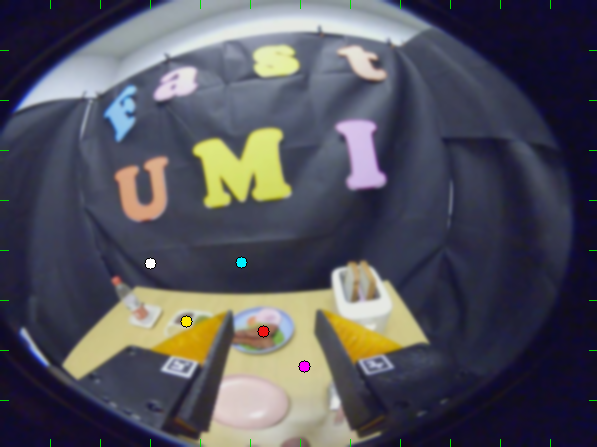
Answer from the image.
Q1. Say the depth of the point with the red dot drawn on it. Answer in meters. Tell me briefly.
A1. Maybe 0.46 m.

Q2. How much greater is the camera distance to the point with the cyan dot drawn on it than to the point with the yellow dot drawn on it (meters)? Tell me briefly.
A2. 0.27 m farther.

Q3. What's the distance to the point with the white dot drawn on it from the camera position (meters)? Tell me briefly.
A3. Close to 0.74 m.

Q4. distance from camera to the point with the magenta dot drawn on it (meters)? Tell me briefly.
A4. Maybe 0.36 m.

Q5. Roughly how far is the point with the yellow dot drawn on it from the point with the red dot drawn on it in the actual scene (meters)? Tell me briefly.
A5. About 0.27 m apart.

